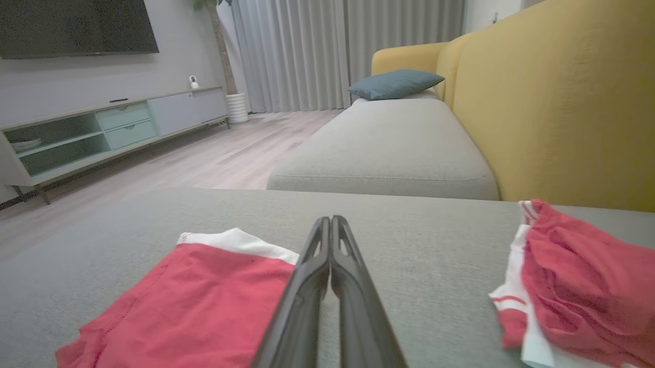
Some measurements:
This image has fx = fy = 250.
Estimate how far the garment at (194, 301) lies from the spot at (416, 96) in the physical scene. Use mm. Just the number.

1721

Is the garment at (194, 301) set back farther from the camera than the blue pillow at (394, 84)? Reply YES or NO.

NO

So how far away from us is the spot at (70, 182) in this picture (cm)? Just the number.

190

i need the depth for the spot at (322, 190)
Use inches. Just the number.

24

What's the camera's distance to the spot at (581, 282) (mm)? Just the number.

159

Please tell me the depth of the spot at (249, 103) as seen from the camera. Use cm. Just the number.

411

